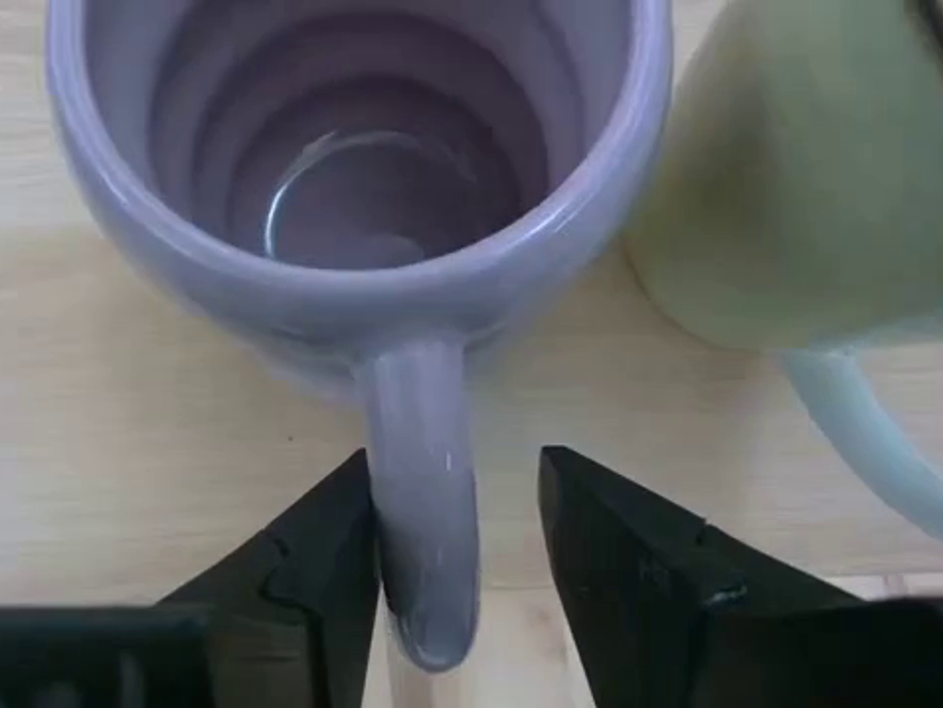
**Seen from the wrist camera, is moving the lavender mug at <364, 161> toward the cream mug at <829, 230> a move to the right or to the left?**
right

**Will moving the gripper forward by 2cm undershoot the cream mug at <829, 230> at the fingertips? Return a boolean.**
False

